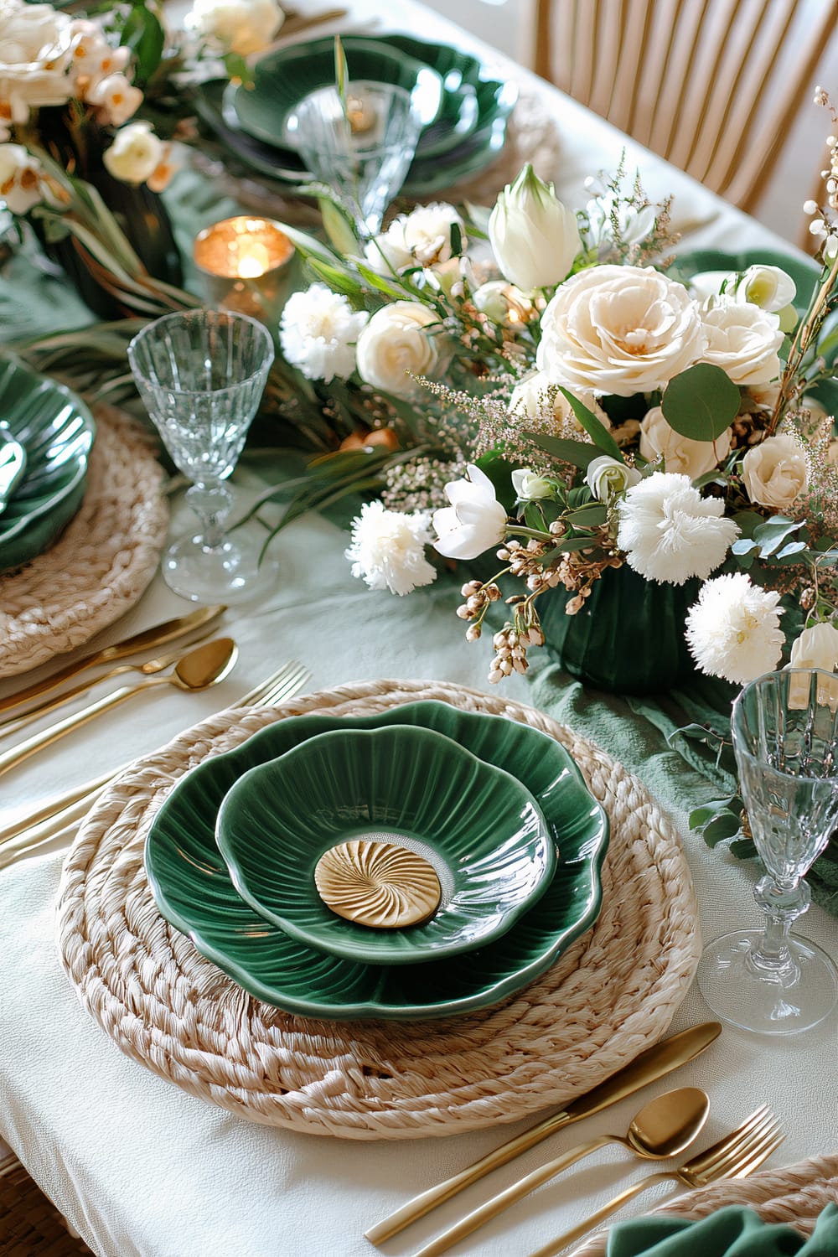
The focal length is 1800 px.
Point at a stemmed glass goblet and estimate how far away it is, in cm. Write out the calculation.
Location: (204, 435)
Endpoints: (199, 309), (214, 601)
Apparent size = √((214 − 199)² + (601 − 309)²) = 292 px
Actual size ≈ 20.4 cm
Depth = focal length × actual size / apparent size = 1800 × 20.4 / 292 = 125.8 cm
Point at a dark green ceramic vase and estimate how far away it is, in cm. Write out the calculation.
Location: (622, 633)
Endpoints: (541, 628), (684, 638)
Apparent size = √((684 − 541)² + (638 − 628)²) = 143 px
Actual size ≈ 9.0 cm
Depth = focal length × actual size / apparent size = 1800 × 9.0 / 143 = 113.3 cm
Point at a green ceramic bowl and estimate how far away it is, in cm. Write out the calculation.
Location: (376, 985)
Endpoints: (157, 895), (602, 861)
Apparent size = √((602 − 157)² + (895 − 861)²) = 446 px
Actual size ≈ 24.2 cm
Depth = focal length × actual size / apparent size = 1800 × 24.2 / 446 = 97.7 cm
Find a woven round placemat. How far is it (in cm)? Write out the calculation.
Location: (379, 1053)
Endpoints: (62, 953), (690, 978)
Apparent size = √((690 − 62)² + (978 − 953)²) = 628 px
Actual size ≈ 33.4 cm
Depth = focal length × actual size / apparent size = 1800 × 33.4 / 628 = 95.7 cm
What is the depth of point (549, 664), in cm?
119.1
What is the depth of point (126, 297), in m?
1.421
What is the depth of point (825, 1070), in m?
0.956
